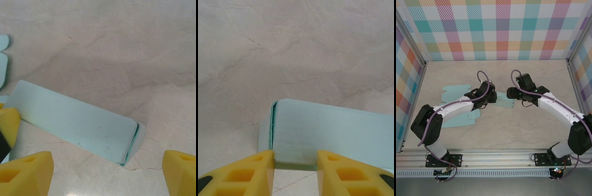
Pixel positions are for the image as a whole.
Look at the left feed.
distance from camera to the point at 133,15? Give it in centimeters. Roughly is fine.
27

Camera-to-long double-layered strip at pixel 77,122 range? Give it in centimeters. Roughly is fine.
16

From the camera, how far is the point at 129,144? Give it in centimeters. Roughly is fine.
14

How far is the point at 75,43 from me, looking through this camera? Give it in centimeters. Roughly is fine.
30

